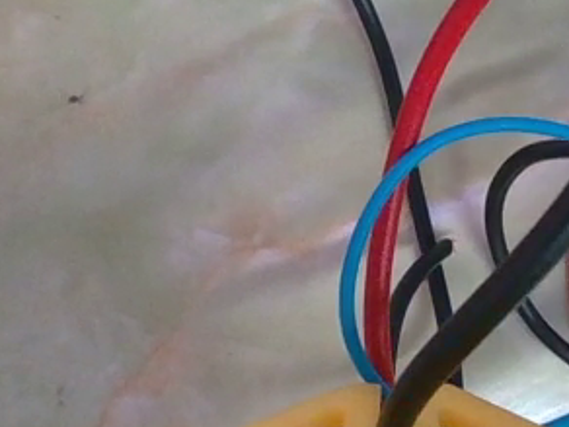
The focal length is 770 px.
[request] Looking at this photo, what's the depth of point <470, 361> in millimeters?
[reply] 141
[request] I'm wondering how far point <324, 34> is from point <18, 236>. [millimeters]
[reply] 66
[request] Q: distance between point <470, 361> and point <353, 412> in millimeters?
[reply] 63
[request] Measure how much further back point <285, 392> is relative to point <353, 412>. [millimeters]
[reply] 58
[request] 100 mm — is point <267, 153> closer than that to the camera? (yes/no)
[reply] no
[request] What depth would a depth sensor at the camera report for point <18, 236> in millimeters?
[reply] 144
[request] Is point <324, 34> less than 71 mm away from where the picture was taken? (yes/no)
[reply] no
